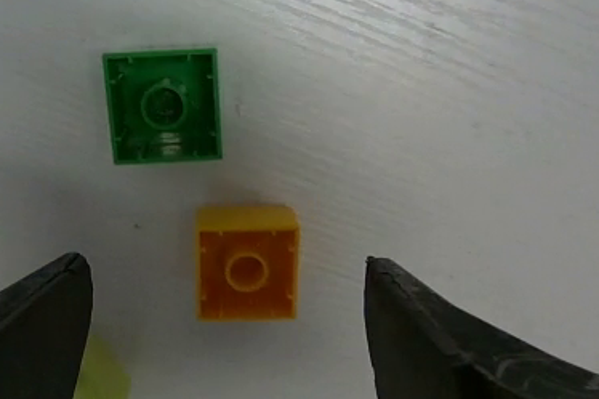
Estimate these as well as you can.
Calling sorted(objects, key=lambda o: o.y) on pixel coordinates with y pointing down, which is last, the dark green brick at (160, 93) or the orange brick at (247, 245)? the orange brick
If this photo were flipped upside down, would the orange brick at (247, 245) appear below the dark green brick at (160, 93)? no
